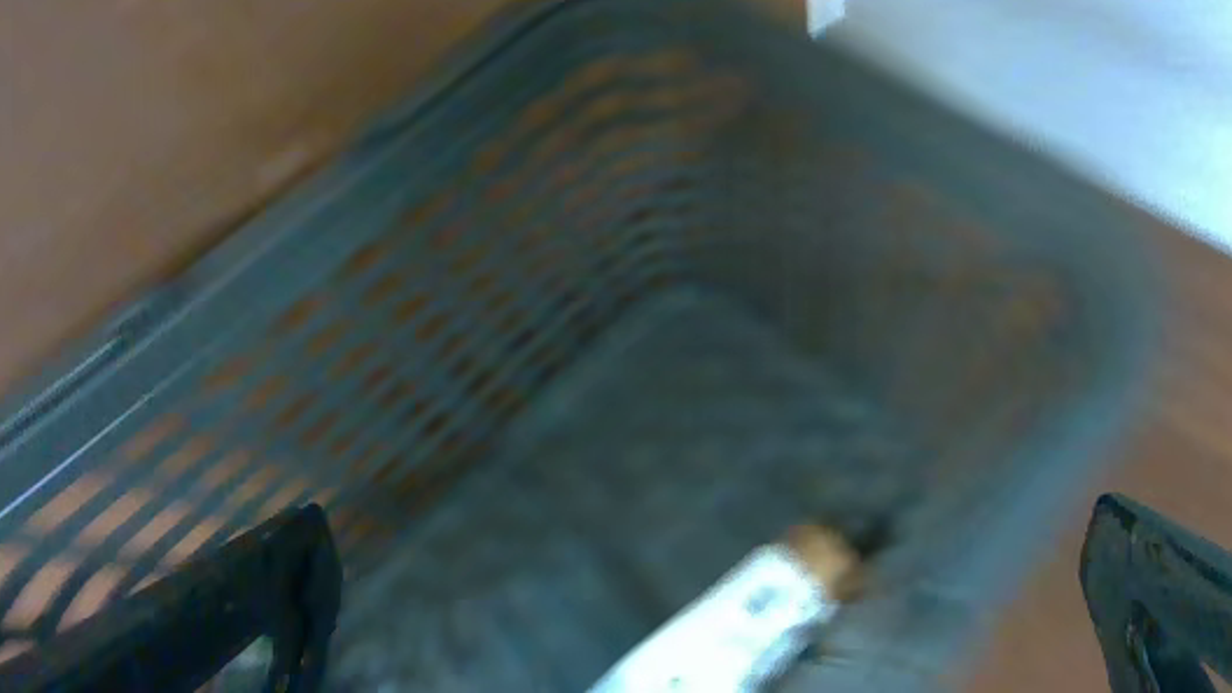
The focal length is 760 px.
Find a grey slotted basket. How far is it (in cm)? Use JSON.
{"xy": [675, 304], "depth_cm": 55.3}
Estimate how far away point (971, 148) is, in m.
0.297
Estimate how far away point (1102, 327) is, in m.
0.254
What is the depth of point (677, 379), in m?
0.528
